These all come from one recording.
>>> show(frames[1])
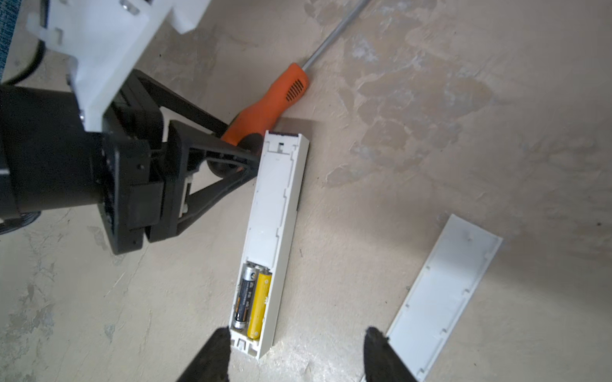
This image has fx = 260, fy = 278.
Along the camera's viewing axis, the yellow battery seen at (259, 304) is 180 millimeters out.
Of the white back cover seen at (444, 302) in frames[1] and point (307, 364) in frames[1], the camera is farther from point (307, 364) in frames[1].
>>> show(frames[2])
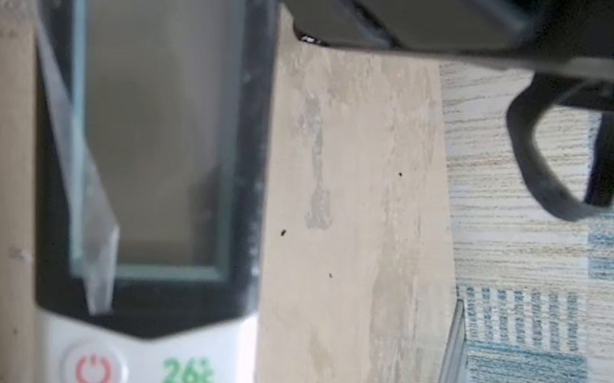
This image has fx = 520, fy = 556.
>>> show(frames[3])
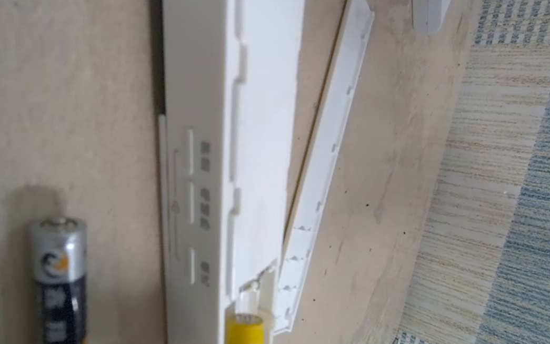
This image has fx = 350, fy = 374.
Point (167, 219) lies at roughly 87 millimeters from the camera.
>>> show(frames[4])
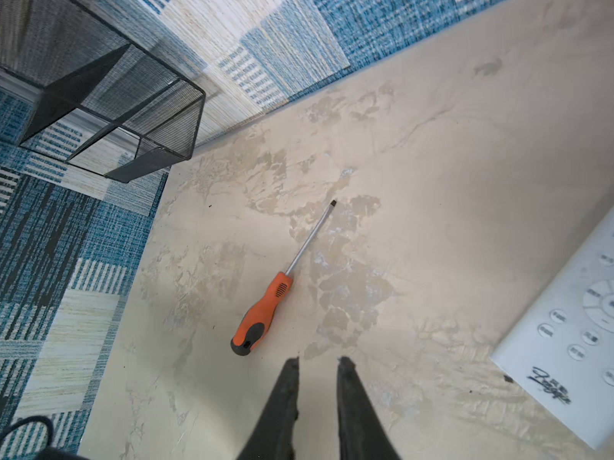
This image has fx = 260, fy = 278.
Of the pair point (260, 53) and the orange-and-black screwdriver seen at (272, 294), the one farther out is point (260, 53).
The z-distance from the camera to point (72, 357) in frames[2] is 55 millimeters.
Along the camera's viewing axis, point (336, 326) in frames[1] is 183 millimeters out.
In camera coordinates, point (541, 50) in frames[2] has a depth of 91 millimeters.
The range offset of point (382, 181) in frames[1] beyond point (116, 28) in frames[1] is 72 millimeters.
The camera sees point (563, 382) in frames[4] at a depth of 138 millimeters.
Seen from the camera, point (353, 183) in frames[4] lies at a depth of 296 millimeters.
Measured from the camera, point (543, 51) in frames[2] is 90 millimeters away.
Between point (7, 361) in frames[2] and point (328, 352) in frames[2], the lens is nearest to point (7, 361) in frames[2].
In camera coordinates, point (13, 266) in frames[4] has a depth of 577 millimeters.
